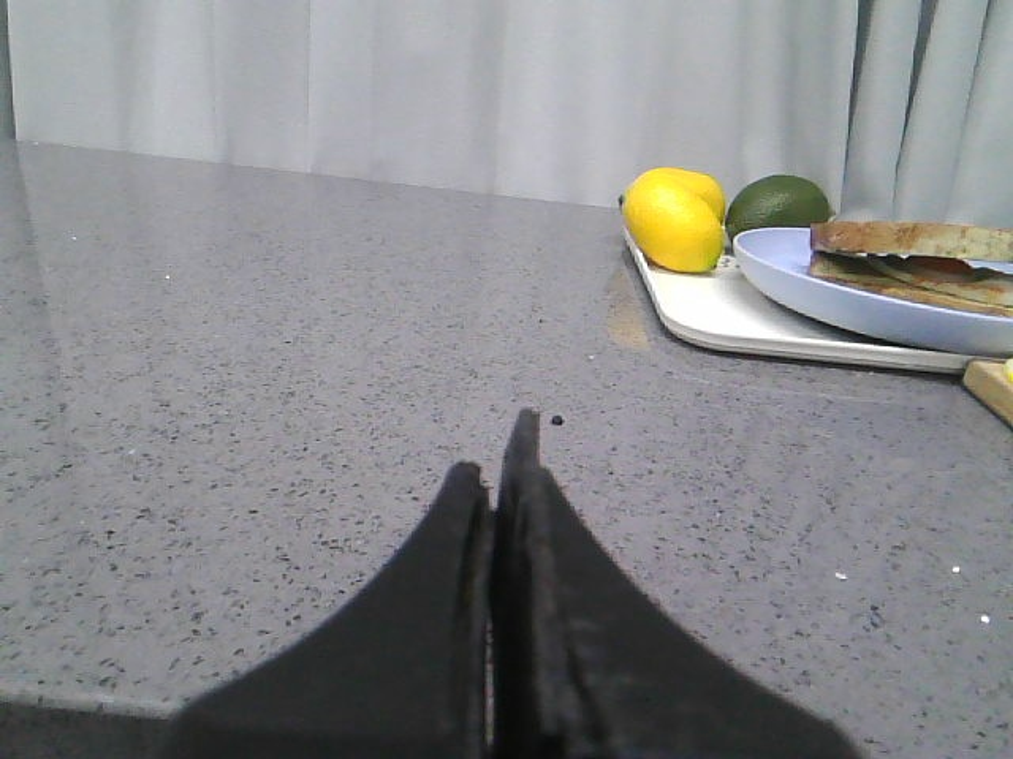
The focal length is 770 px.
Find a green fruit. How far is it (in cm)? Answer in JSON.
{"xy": [782, 198], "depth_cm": 60.3}
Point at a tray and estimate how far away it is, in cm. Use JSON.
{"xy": [716, 312], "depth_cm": 49.3}
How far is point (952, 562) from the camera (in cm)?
27.0
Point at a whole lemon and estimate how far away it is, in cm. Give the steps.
Pixel: (673, 225)
Opposite edges: (631, 184), (713, 266)
Size in the image = √((713 − 631)² + (266 − 184)²) = 116 px
Physical size ≈ 8.7 cm
Distance from the camera = focal length × physical size / size in the image = 770 × 8.7 / 116 = 57.7 cm
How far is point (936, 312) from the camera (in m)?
0.416
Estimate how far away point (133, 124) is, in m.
0.756
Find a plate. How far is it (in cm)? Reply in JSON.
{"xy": [934, 332], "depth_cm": 42.3}
